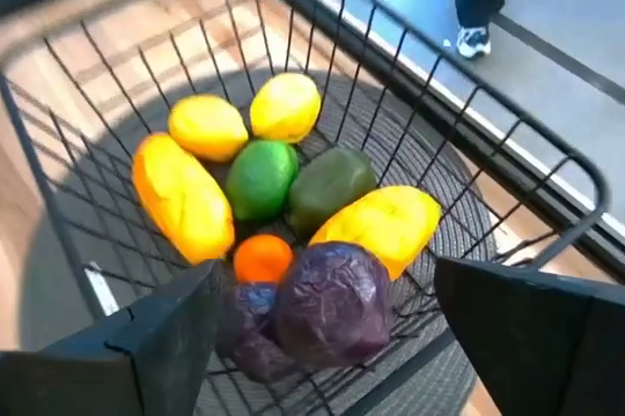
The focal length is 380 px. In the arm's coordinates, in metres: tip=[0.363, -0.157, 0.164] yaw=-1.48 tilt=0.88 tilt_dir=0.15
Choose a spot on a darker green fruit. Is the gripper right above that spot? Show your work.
Darker green fruit: pixel (330, 184)
Spot straight below the gripper: (331, 326)
Gap right in the image: about 0.005 m
Gap up in the image: about 0.110 m
Image right, in the arm's axes = (cos(yaw), sin(yaw)) = (cos(-1.48), sin(-1.48)) = (0.091, -0.996)
Image up, in the arm's axes = (-sin(yaw), cos(yaw)) = (0.996, 0.091)
Move = gap right * image right + gap up * image up = 0.005 * (0.091, -0.996) + 0.110 * (0.996, 0.091) = (0.110, 0.005) m
Target = tip + move = (0.363, -0.157) + (0.110, 0.005) = (0.473, -0.152) m
Length of the move = sqrt(0.110^2 + 0.005^2) = 0.110 m
Lined up (within 0.02 m)? 0.110 >= 0.02, so no
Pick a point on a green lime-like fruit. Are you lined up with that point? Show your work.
Green lime-like fruit: pixel (260, 179)
Spot straight below the gripper: (331, 326)
Gap right in the image: about -0.046 m
Gap up in the image: about 0.118 m
Image right, in the arm's axes = (cos(yaw), sin(yaw)) = (cos(-1.48), sin(-1.48)) = (0.091, -0.996)
Image up, in the arm's axes = (-sin(yaw), cos(yaw)) = (0.996, 0.091)
Move = gap right * image right + gap up * image up = -0.046 * (0.091, -0.996) + 0.118 * (0.996, 0.091) = (0.113, 0.057) m
Target = tip + move = (0.363, -0.157) + (0.113, 0.057) = (0.476, -0.100) m
Length of the move = sqrt(0.113^2 + 0.057^2) = 0.127 m
Lined up (within 0.02 m)? 0.127 >= 0.02, so no
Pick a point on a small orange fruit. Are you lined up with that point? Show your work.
Small orange fruit: pixel (263, 257)
Spot straight below the gripper: (331, 326)
Gap right in the image: about -0.043 m
Gap up in the image: about 0.061 m
Image right, in the arm's axes = (cos(yaw), sin(yaw)) = (cos(-1.48), sin(-1.48)) = (0.091, -0.996)
Image up, in the arm's axes = (-sin(yaw), cos(yaw)) = (0.996, 0.091)
Move = gap right * image right + gap up * image up = -0.043 * (0.091, -0.996) + 0.061 * (0.996, 0.091) = (0.057, 0.048) m
Target = tip + move = (0.363, -0.157) + (0.057, 0.048) = (0.420, -0.109) m
Length of the move = sqrt(0.057^2 + 0.048^2) = 0.075 m
Lined up (within 0.02 m)? 0.075 >= 0.02, so no
